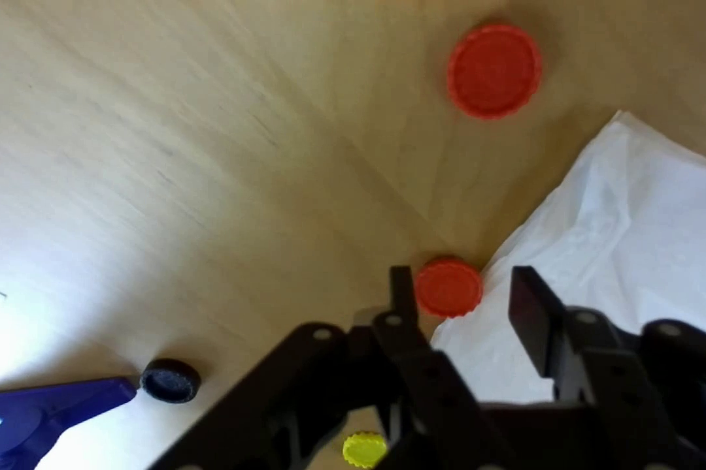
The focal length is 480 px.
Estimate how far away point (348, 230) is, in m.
0.214
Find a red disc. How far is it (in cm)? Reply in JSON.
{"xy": [449, 288], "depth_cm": 22.4}
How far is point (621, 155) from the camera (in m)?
0.188
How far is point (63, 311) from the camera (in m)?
0.246
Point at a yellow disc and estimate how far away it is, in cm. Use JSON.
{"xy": [363, 450], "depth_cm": 30.7}
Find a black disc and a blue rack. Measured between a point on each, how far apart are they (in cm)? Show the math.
Black disc: pixel (170, 380), depth ≈ 26.9 cm
Blue rack: pixel (55, 401), depth ≈ 26.5 cm
Gap in the image plane ≈ 6.3 cm
Depth gap = 26.9 - 26.5 = 0.4 cm
Straight-line distance = sqrt(gap in the image plane^2 + depth gap^2) = sqrt(6.3^2 + 0.4^2) = 6.3 cm
